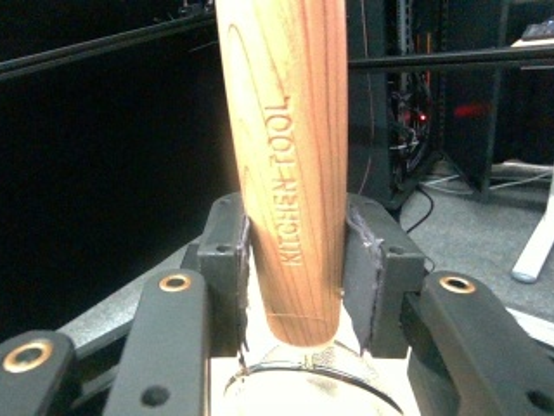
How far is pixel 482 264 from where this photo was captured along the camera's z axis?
1.33m

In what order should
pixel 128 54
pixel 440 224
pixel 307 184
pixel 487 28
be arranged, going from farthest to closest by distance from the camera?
pixel 440 224, pixel 487 28, pixel 128 54, pixel 307 184

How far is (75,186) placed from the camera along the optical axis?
3.570 ft

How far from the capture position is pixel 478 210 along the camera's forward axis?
1596 mm

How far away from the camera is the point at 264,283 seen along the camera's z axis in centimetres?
9.5

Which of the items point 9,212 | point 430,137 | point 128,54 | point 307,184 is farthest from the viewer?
point 430,137

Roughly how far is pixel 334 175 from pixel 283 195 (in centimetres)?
1.3

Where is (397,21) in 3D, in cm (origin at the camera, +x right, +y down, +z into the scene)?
(51.6, -80.3, 164.4)

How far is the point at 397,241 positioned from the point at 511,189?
1882 millimetres

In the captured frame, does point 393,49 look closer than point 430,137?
Yes

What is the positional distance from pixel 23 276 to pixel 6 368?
3.900 feet

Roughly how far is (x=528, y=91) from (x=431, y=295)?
188.7cm

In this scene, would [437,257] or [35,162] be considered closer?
[35,162]

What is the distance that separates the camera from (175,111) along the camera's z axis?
4.355 ft

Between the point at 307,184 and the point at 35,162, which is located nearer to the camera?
the point at 307,184

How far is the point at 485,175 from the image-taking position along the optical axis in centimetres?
156.2

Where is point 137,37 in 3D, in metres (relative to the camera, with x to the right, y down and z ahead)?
(-0.401, -0.491, 1.056)

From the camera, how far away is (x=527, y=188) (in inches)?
65.62

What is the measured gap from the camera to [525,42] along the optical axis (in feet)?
3.37

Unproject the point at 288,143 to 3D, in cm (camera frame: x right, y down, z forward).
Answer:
(0.2, -1.4, 8.2)

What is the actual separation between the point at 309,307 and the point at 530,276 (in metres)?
1.36

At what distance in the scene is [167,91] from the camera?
4.152 feet

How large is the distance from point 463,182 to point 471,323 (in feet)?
6.33
